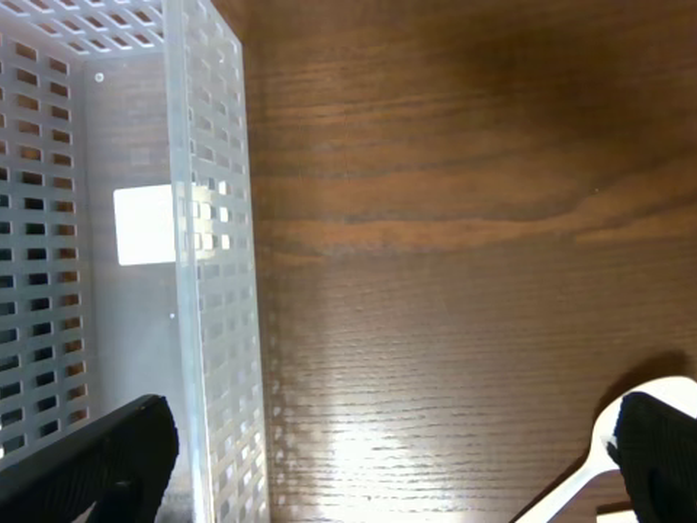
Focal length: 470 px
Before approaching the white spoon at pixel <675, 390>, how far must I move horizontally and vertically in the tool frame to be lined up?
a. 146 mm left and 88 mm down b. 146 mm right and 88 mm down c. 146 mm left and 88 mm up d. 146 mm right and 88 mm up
b.
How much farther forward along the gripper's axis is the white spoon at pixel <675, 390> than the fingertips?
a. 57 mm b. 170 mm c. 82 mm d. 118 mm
d.
